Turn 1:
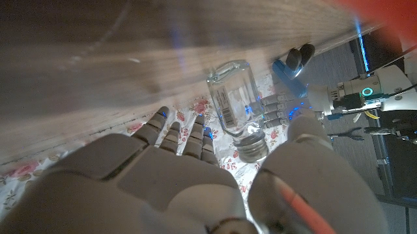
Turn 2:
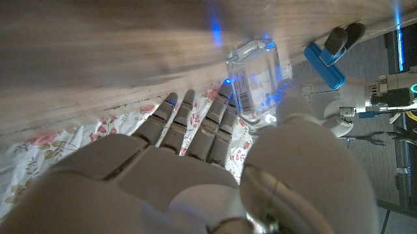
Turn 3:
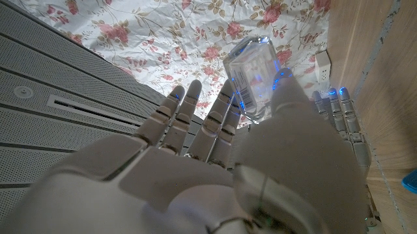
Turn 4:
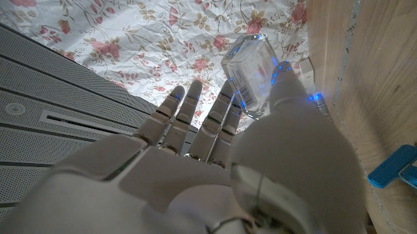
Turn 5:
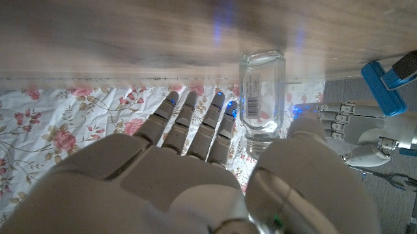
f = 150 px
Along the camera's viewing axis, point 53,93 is 42.0 centimeters out.
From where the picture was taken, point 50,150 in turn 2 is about 42.0 centimeters away.
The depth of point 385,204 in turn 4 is 39.3 centimeters.
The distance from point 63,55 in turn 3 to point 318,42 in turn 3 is 166.3 centimeters.
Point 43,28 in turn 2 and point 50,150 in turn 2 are 56.3 centimeters apart.
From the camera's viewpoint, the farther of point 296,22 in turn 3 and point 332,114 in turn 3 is point 296,22 in turn 3.
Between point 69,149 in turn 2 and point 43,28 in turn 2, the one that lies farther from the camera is point 69,149 in turn 2.
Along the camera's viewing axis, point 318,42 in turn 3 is 61.6 centimeters out.
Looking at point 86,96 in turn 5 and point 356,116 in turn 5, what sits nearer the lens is point 356,116 in turn 5.
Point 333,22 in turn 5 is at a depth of 7.7 centimeters.
